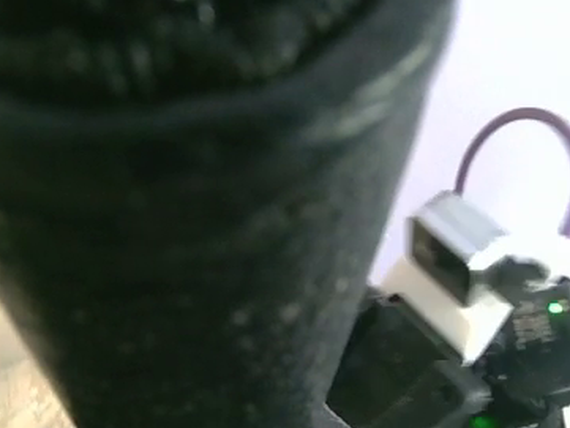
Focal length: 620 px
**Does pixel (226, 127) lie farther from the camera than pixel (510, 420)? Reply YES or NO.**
NO

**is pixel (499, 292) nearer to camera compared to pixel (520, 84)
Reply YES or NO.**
YES

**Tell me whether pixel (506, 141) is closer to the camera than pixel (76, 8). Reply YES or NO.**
NO

